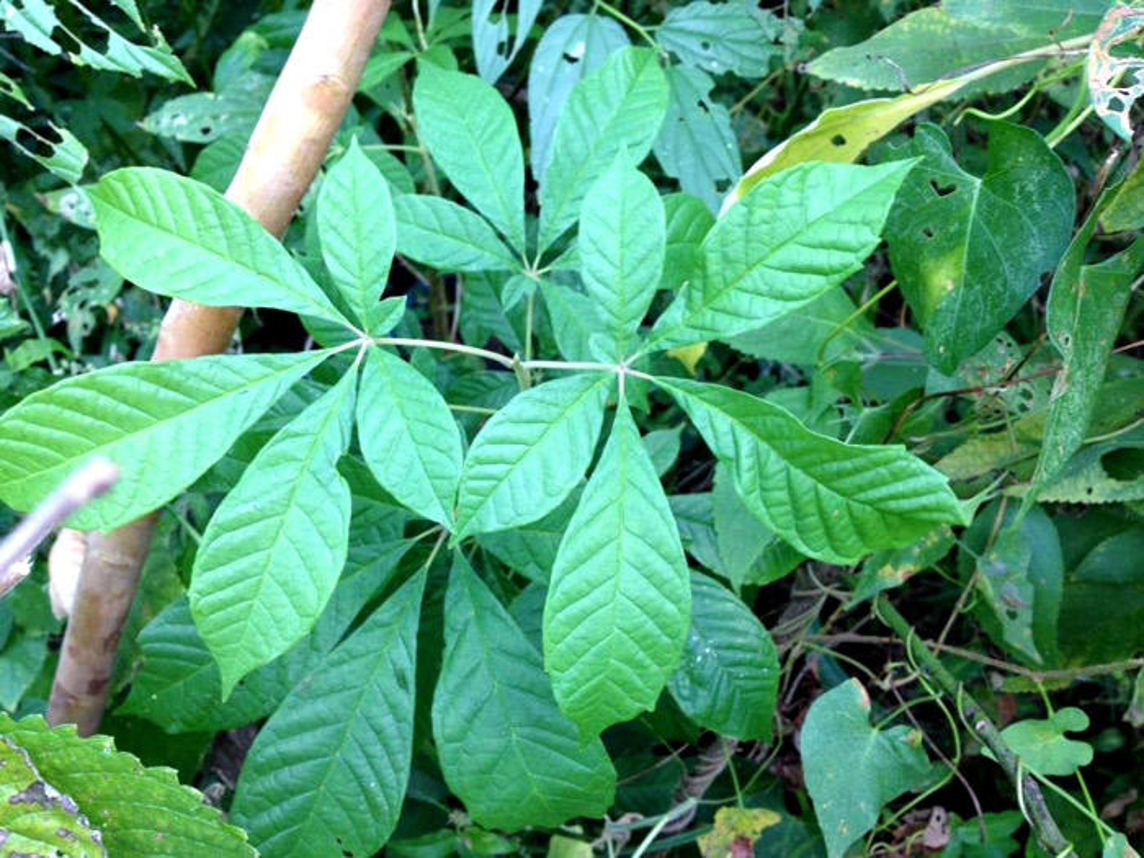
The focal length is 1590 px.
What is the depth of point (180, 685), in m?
0.677
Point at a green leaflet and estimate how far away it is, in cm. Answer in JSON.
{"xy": [616, 590], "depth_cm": 56.3}
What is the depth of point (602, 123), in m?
0.667
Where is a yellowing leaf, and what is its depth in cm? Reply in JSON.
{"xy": [736, 831], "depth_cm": 75.7}
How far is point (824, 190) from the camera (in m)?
0.561
